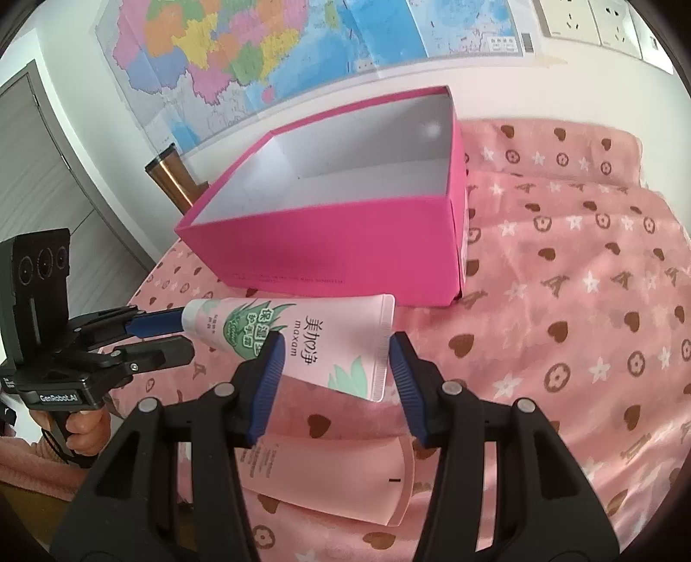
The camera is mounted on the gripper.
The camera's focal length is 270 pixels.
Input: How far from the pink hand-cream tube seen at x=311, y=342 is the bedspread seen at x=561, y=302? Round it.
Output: Roughly 19 cm.
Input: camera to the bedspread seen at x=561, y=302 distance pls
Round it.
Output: Roughly 15 cm.
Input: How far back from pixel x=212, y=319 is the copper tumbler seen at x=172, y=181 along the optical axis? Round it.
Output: Roughly 31 cm.
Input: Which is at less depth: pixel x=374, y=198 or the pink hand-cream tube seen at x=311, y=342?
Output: The pink hand-cream tube seen at x=311, y=342.
